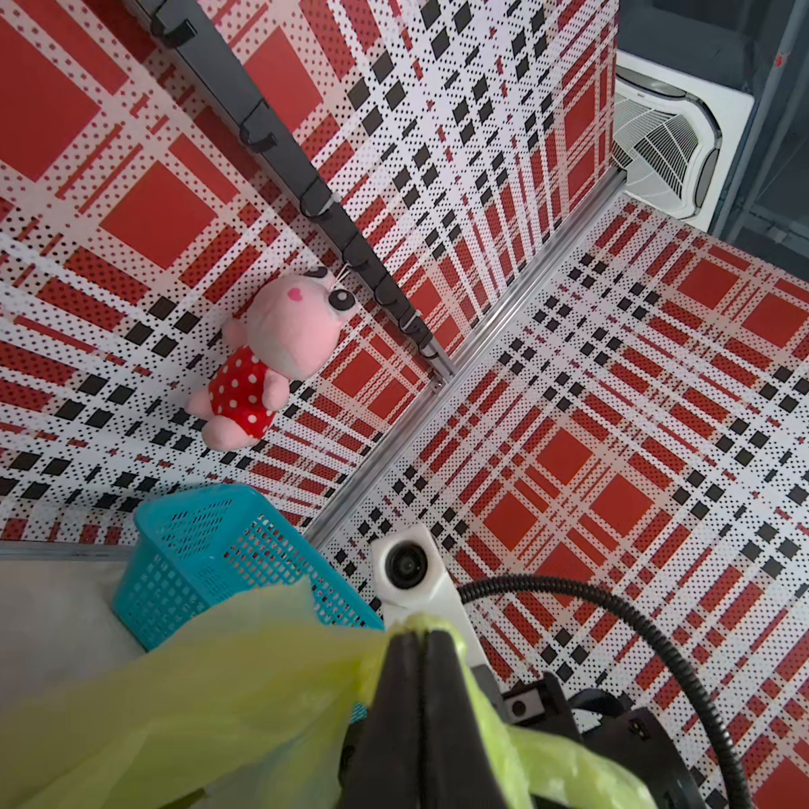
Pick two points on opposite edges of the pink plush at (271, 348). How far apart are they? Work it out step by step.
Physical size: about 20.4 cm
Opposite edges: (202, 430), (333, 276)
Size in the image = sqrt((333 - 202)^2 + (430 - 276)^2) = 202 px
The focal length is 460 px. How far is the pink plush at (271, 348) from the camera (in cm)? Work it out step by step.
Depth = focal length * physical size / size in the image = 460 * 20.4 / 202 = 46.5 cm
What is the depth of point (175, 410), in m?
0.545
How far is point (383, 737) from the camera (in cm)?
6.7
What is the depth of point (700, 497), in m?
0.692
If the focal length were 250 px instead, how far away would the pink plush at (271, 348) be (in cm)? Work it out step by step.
Depth = focal length * physical size / size in the image = 250 * 20.4 / 202 = 25.2 cm
